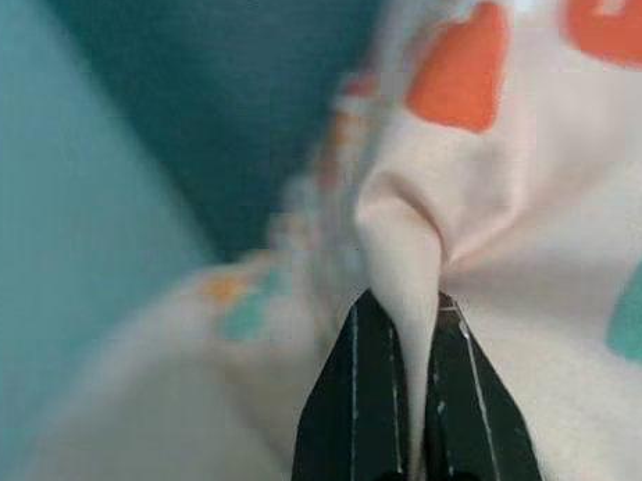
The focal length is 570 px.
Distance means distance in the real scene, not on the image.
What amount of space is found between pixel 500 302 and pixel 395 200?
28 millimetres

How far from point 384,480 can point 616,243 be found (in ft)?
0.207

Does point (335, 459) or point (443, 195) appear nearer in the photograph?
point (335, 459)

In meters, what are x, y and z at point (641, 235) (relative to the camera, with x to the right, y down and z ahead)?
(0.059, -0.001, 0.100)

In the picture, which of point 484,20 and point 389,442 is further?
point 484,20

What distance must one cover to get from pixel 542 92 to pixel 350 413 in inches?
2.72

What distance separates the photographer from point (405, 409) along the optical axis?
76 mm

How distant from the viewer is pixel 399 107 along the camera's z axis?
4.02 inches

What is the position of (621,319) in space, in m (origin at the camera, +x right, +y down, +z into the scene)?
(0.054, 0.014, 0.099)

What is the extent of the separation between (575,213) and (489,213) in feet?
0.056

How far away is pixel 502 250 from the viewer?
0.331ft

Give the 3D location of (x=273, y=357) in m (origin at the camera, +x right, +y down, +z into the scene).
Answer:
(-0.010, 0.024, 0.119)

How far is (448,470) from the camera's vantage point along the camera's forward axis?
6.9 cm

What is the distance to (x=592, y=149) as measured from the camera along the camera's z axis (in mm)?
102

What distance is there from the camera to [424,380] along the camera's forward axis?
0.260 ft

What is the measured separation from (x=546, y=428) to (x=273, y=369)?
2.12 inches

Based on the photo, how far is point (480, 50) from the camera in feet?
0.337

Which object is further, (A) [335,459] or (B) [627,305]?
(B) [627,305]

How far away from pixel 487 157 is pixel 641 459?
0.058 meters

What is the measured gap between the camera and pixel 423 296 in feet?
0.277

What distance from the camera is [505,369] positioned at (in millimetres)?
98
